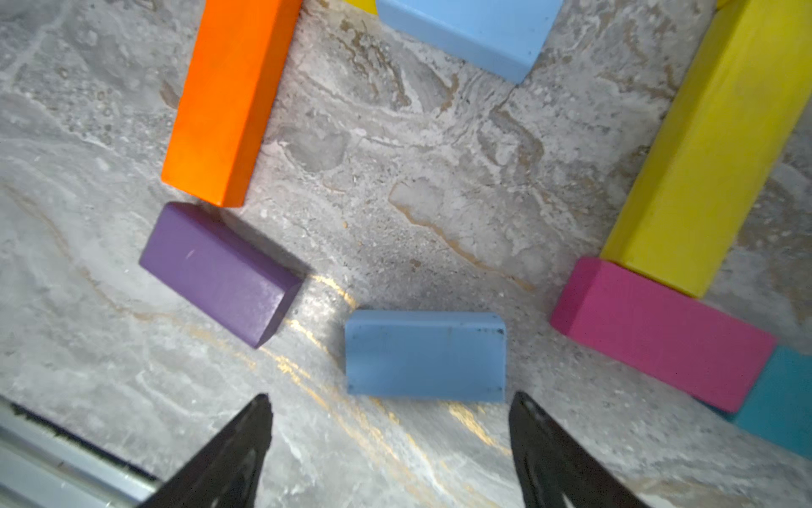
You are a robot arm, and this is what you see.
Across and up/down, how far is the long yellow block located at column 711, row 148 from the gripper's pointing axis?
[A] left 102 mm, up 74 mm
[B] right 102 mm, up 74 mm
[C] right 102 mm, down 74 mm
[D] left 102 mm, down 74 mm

[B] right 102 mm, up 74 mm

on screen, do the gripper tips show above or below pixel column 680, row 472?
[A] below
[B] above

[B] above

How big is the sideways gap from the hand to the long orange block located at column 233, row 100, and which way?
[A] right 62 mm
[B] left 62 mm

[B] left 62 mm

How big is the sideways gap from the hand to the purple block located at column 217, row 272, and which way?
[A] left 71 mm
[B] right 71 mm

[A] left 71 mm

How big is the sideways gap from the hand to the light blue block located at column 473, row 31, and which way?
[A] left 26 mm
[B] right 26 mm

[B] right 26 mm

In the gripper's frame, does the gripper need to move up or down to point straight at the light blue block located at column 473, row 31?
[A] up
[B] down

[A] up

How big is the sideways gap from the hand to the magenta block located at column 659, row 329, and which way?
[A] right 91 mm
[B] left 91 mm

[A] right 91 mm

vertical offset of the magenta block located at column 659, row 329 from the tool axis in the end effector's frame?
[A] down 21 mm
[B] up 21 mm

[B] up 21 mm

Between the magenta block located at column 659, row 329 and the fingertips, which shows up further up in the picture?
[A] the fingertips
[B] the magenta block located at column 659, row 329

[B] the magenta block located at column 659, row 329

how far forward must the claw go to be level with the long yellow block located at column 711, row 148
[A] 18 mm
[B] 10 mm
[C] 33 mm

[C] 33 mm

